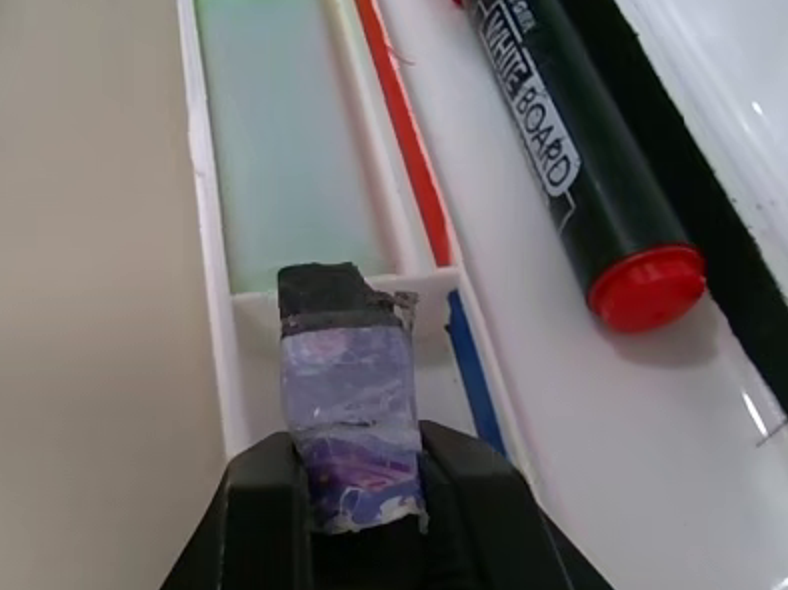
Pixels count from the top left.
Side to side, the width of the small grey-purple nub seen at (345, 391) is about 15 mm.
